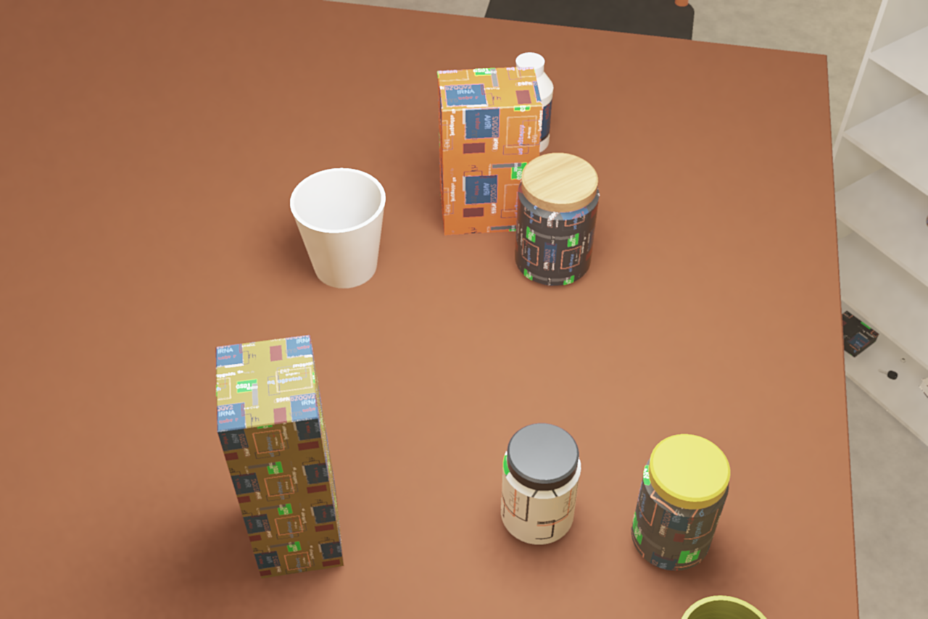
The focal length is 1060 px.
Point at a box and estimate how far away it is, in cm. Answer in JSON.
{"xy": [486, 145], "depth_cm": 103.0}
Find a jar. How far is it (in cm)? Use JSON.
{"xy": [556, 219], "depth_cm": 99.3}
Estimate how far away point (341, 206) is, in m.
1.07
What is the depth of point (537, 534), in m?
0.85
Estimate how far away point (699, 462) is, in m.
0.80
